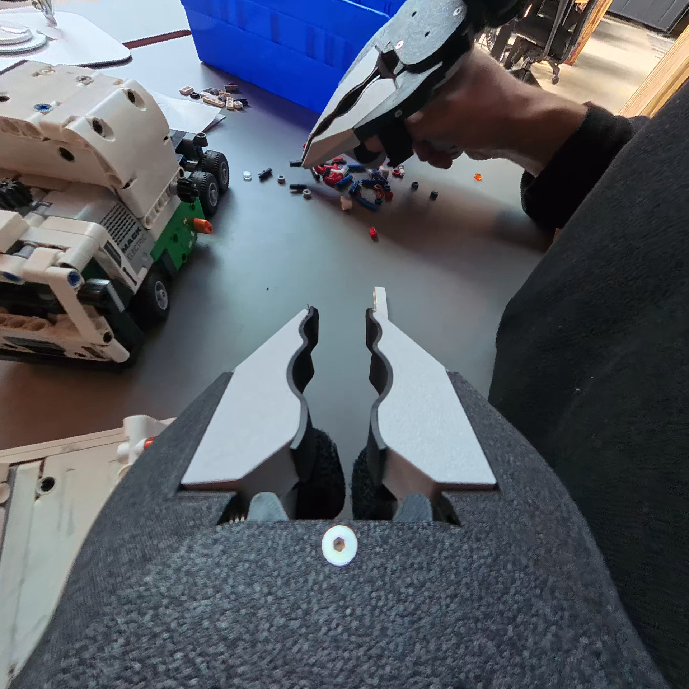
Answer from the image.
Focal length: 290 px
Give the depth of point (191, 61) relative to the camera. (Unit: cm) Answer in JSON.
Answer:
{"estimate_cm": 39.0}
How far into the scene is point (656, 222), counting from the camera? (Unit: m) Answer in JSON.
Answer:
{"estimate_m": 0.122}
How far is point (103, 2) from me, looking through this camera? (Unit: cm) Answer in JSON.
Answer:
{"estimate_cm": 45.1}
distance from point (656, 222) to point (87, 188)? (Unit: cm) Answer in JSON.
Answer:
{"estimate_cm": 25.2}
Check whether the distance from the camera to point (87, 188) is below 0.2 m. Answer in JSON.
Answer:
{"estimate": true}
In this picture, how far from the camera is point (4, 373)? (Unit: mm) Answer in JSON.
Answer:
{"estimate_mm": 158}
